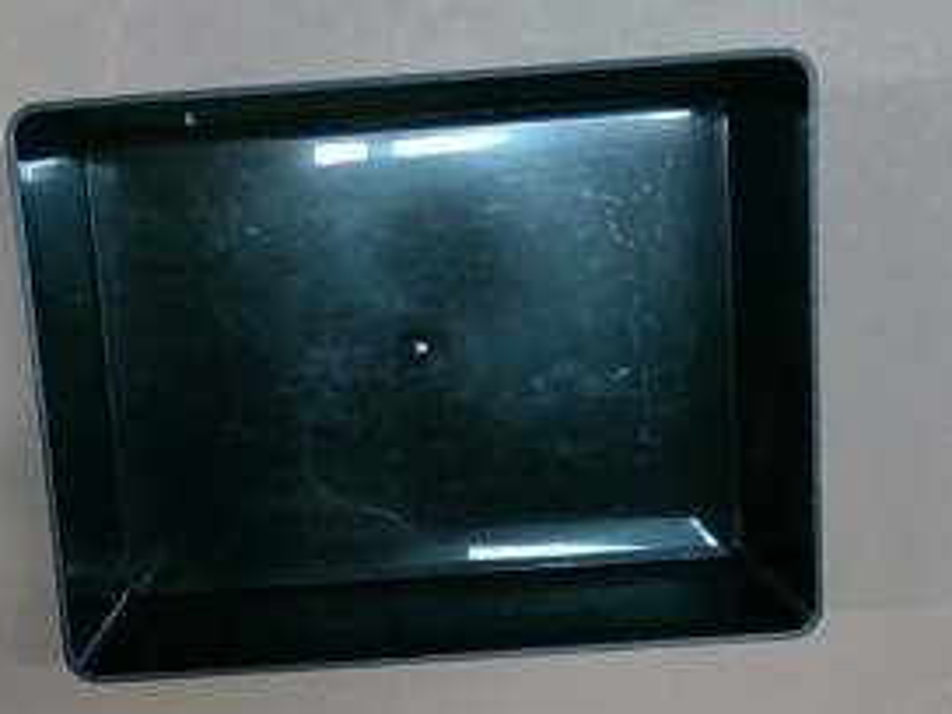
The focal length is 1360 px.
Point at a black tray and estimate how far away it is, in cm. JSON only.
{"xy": [428, 369], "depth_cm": 64.8}
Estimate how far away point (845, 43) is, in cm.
61.3
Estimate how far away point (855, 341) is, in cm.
63.9
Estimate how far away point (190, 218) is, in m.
0.636
